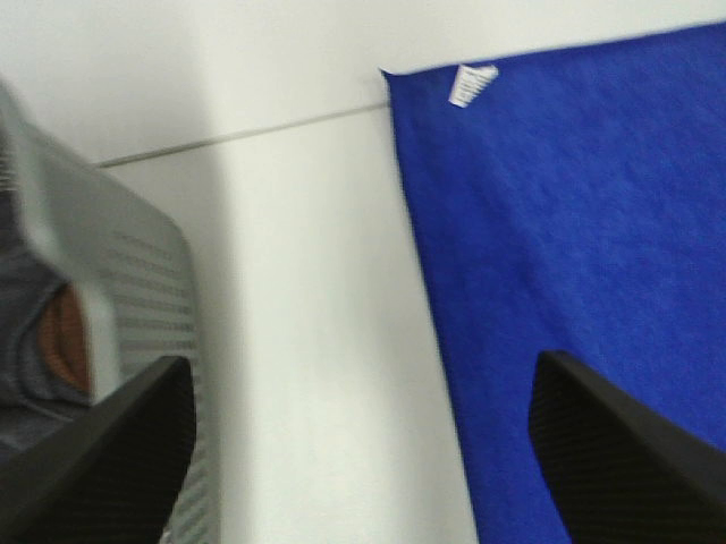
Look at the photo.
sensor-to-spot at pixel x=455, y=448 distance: 0.360 m.
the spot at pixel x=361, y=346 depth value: 0.372 m.
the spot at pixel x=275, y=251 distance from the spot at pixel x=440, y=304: 0.118 m.
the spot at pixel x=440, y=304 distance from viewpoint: 0.373 m.
